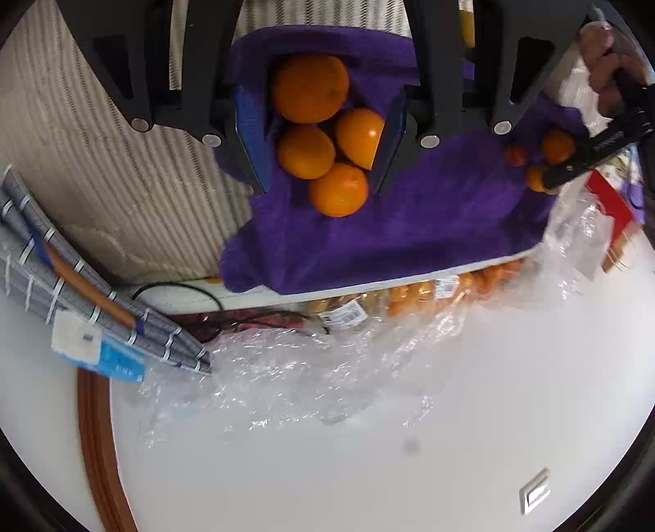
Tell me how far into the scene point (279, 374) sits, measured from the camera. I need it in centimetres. Roughly 31.1 cm
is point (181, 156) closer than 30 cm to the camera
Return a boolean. True
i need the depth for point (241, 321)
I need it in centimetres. Roughly 27.0 cm
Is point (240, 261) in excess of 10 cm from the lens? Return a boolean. True
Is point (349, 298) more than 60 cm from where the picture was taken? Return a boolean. False
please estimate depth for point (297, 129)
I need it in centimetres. Roughly 12.4 cm
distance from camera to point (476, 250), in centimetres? Roughly 27.8 cm
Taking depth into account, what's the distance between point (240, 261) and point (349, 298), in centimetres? Roughly 13.4 cm
